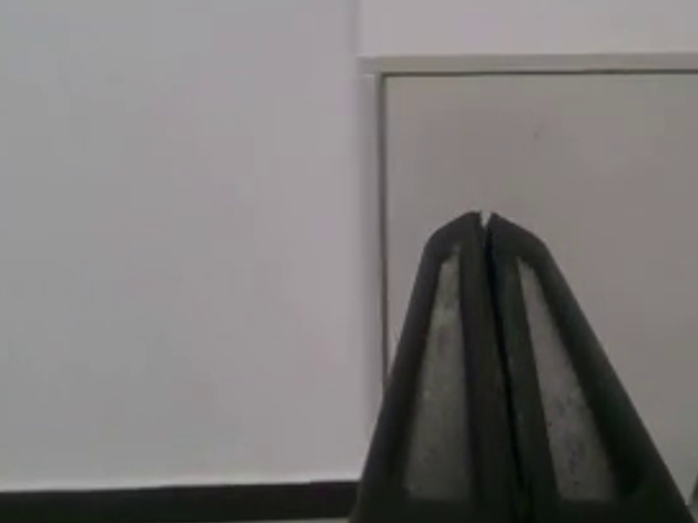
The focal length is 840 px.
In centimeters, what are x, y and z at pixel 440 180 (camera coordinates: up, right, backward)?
(3.9, 4.4, -40.9)

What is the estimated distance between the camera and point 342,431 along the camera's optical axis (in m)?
0.910

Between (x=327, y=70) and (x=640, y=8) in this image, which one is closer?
(x=640, y=8)

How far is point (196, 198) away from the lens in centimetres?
72.5

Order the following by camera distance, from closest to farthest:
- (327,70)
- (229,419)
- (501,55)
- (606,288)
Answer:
(501,55), (606,288), (327,70), (229,419)

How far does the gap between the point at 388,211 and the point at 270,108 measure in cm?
28.5

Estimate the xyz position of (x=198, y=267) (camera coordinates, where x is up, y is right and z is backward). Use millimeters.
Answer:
(-6, -135, -772)

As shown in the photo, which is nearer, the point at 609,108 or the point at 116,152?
the point at 609,108

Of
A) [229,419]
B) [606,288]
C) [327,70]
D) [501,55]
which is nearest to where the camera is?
[501,55]

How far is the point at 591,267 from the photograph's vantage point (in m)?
0.449

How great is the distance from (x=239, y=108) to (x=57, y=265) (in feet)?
0.764

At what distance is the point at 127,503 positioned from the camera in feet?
3.168

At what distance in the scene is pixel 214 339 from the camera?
825 millimetres

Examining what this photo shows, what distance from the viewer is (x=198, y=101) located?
67.3 cm

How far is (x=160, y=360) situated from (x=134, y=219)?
0.169 m

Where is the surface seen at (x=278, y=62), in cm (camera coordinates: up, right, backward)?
(15.1, -5.3, -65.2)

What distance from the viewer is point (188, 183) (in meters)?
0.716

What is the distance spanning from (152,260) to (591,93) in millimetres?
483

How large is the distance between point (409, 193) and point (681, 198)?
0.142 metres

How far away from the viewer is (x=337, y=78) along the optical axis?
65.7 cm

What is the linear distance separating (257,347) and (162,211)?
0.569 ft

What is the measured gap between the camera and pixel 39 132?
69.0 centimetres

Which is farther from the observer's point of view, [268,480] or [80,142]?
[268,480]
